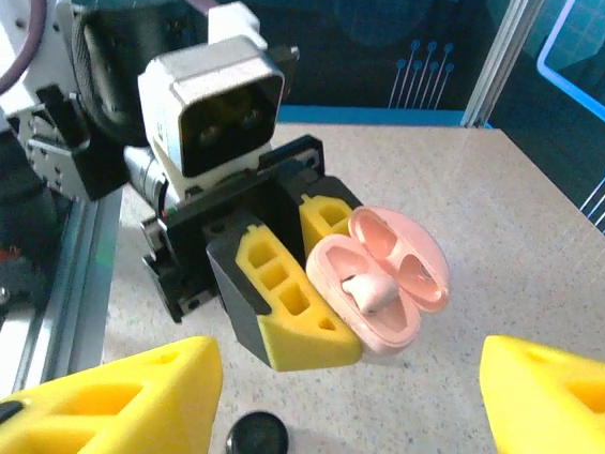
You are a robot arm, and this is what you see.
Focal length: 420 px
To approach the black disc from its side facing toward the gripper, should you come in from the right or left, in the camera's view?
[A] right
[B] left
[A] right
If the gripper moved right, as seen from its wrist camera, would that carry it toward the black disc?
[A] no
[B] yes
[A] no
